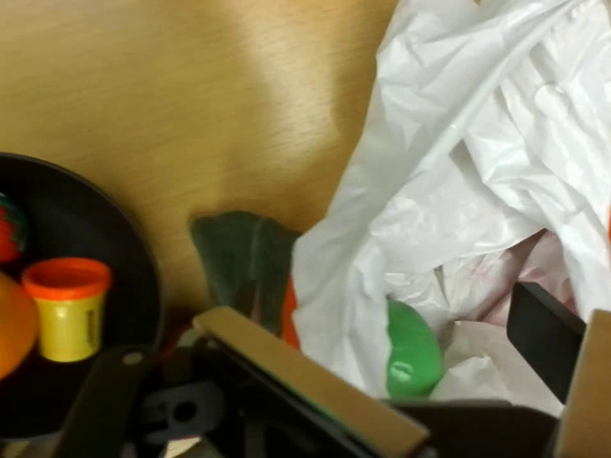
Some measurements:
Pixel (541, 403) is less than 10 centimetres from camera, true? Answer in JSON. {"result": false}
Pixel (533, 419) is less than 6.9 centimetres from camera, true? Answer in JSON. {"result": false}
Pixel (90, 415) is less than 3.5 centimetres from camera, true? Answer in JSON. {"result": false}
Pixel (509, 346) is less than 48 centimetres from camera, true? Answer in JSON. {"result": true}
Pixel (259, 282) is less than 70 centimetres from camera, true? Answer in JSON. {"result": true}
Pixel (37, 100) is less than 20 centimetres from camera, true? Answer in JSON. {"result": false}
